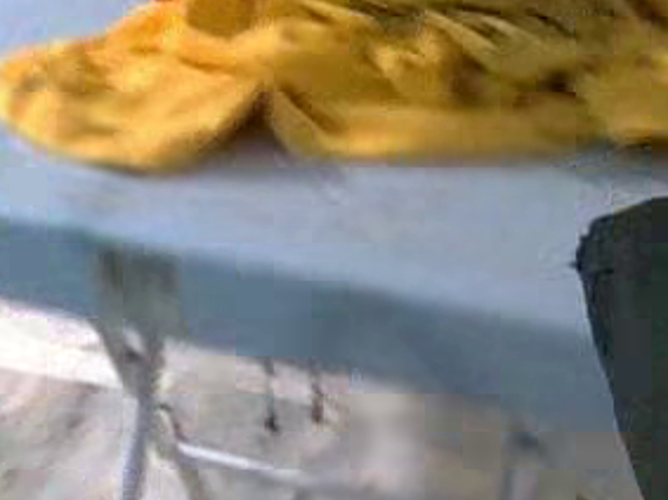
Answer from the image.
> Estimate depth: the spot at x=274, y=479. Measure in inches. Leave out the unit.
49.8
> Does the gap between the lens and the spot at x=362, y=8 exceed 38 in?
no
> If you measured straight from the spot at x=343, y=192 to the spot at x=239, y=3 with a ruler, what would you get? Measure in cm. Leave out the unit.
13.5
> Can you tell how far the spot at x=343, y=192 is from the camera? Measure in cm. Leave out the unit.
37.0
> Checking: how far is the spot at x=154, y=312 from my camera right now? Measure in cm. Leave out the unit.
33.7
